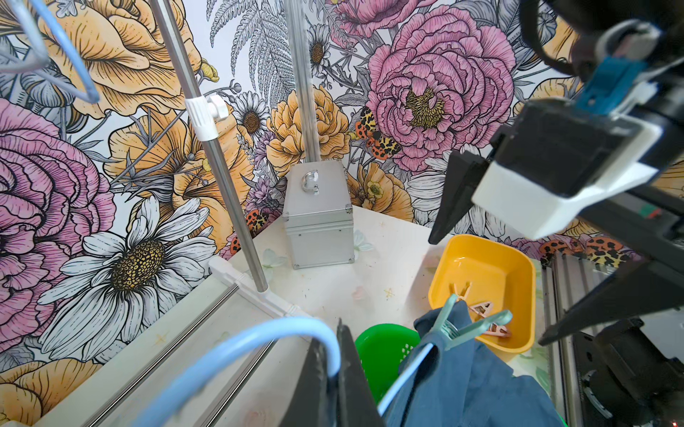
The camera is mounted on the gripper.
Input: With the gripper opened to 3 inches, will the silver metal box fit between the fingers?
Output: Nope
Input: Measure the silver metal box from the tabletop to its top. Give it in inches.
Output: 6.8
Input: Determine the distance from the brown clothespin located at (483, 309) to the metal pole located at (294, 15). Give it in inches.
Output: 32.1
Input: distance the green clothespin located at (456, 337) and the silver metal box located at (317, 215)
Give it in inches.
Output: 14.7
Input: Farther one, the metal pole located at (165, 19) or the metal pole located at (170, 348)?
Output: metal pole located at (170, 348)
